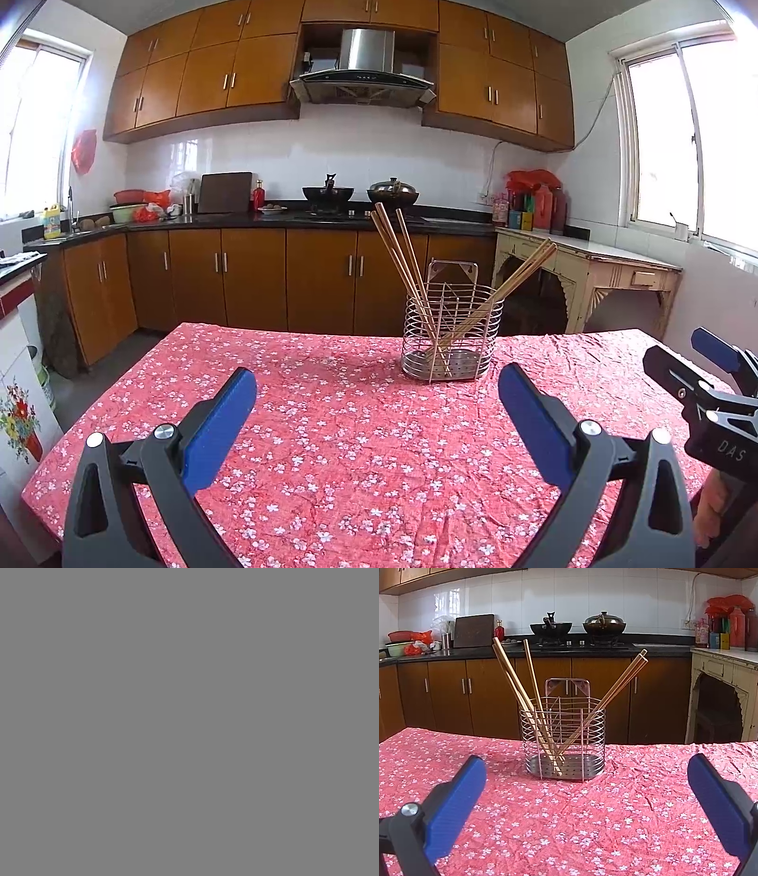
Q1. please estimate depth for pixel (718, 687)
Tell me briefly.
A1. The distance between the lens and pixel (718, 687) is 1.33 metres.

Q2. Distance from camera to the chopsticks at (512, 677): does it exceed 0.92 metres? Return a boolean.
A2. False

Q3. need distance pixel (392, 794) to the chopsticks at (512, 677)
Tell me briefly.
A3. A straight line from pixel (392, 794) to the chopsticks at (512, 677) would be 0.32 metres long.

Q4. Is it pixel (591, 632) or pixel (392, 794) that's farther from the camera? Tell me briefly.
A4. Of the two, pixel (591, 632) and pixel (392, 794), the farther is pixel (591, 632).

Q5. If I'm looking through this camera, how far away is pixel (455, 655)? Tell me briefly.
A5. The z-distance from the camera to pixel (455, 655) is 1.58 metres.

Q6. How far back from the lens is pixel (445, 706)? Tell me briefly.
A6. The z-distance from the camera to pixel (445, 706) is 1.72 metres.

